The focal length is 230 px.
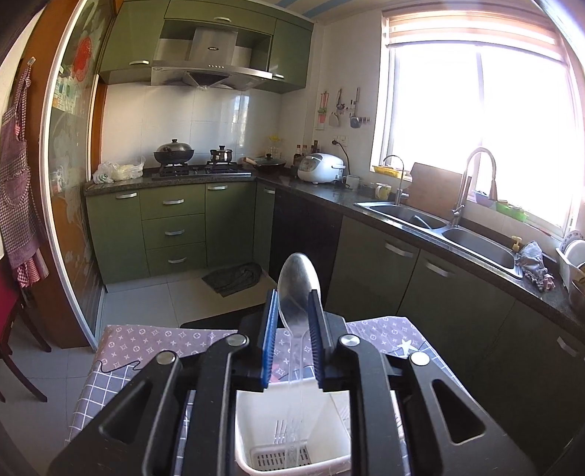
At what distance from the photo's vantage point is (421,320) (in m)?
0.724

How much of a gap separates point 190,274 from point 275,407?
1.748 meters

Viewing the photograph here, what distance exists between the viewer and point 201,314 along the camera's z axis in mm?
1335

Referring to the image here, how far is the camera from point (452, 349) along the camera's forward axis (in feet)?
1.983

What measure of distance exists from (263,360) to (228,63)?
6.595ft

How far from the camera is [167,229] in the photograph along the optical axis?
1426 mm

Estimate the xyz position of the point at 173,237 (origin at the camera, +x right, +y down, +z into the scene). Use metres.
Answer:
(-0.845, -0.005, 1.471)

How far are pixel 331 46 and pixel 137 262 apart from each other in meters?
2.381

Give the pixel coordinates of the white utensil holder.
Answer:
(245, 424)

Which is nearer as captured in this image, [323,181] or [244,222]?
[323,181]

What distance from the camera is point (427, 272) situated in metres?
0.695

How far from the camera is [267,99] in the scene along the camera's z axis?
1.984 metres

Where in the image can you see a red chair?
[8, 325]

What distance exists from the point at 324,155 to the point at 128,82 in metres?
1.752

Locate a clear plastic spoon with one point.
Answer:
(298, 291)

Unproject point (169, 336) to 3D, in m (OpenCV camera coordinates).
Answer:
(-0.208, 0.166, 0.320)

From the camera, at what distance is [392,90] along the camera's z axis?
4.223 feet

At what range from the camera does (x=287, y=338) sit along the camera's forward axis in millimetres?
361

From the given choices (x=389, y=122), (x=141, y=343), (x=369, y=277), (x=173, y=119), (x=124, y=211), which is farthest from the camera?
(x=173, y=119)
